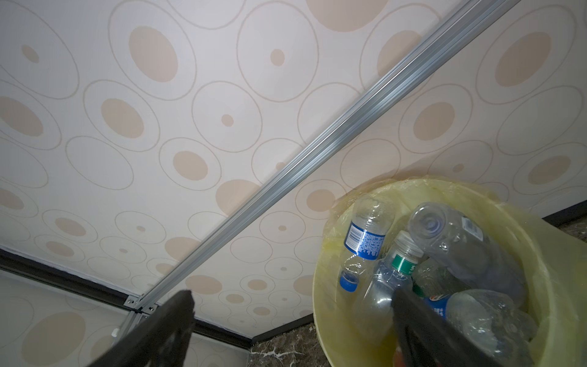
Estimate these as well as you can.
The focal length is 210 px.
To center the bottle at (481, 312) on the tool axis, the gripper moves 7.3 in to the right and 4.3 in down.
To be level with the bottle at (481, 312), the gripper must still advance 2.4 in.
